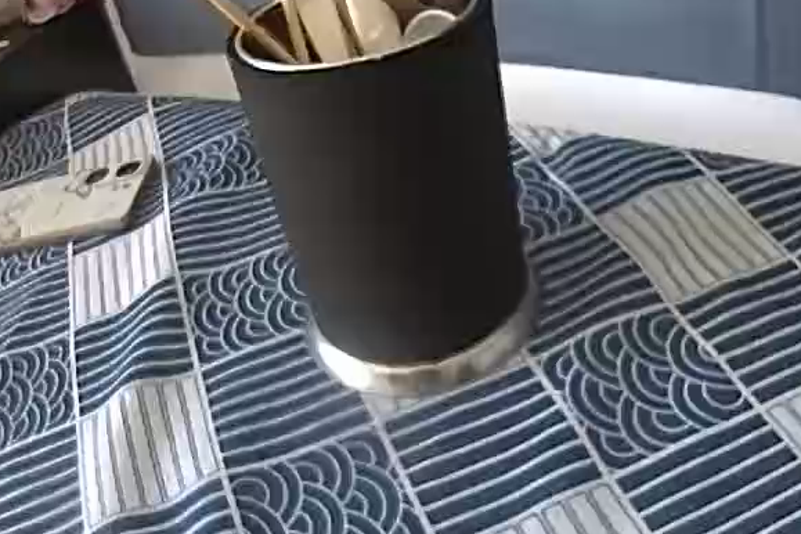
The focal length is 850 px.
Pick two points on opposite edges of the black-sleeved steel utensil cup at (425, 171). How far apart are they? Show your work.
True size ≈ 9.7 cm
Edge pixels: (280, 214), (507, 147)
Size in pixels = sqrt((507 - 280)^2 + (214 - 147)^2) = 237 px
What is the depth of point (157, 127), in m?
0.594
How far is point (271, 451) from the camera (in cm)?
37.0
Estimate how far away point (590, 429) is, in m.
0.360
